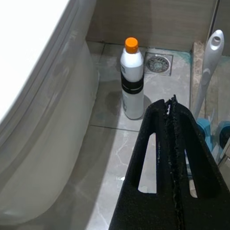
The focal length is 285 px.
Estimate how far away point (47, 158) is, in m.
0.680
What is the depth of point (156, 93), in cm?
95.3
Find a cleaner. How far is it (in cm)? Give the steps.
Pixel: (132, 79)
Edge pixels: (120, 78), (144, 78)
Size in the image = 144 − 120 = 24 px
Real size ≈ 6.2 cm
Distance from the camera = focal length × real size ÷ size in the image = 285 × 6.2 ÷ 24 = 73.6 cm
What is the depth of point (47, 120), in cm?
48.8
